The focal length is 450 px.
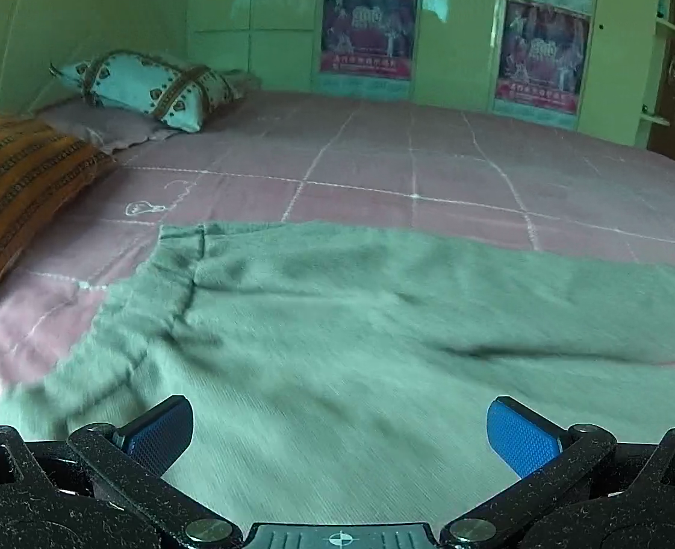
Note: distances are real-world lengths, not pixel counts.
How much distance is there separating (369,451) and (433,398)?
0.059 meters

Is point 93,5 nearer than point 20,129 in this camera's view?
No

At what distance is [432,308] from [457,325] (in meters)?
0.026

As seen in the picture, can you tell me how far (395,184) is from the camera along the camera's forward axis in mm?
621

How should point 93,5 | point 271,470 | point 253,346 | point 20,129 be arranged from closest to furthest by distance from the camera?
point 271,470 < point 253,346 < point 20,129 < point 93,5

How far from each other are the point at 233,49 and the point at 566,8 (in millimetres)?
1451

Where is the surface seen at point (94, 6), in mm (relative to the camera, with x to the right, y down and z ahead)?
(-706, -791, 1008)

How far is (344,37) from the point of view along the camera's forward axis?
5.601 feet

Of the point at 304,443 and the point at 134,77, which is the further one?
the point at 134,77

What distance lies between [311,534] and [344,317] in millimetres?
269

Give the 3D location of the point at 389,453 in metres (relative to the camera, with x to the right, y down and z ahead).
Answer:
(0.029, 0.100, 0.238)

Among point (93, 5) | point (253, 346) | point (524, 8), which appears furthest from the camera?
point (524, 8)

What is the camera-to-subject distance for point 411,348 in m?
0.305

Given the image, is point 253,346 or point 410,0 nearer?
point 253,346

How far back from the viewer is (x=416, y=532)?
61 mm

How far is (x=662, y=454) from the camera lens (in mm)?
72

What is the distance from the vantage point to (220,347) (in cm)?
30.0

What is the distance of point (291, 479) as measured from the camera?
0.711 feet

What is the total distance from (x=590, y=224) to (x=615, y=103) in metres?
1.592

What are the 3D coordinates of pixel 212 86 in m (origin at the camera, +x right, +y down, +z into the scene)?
(-0.284, -0.432, 0.947)

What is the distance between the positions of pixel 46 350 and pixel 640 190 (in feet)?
3.266

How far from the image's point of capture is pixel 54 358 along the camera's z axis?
28.9 cm

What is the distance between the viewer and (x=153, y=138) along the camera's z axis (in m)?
0.757
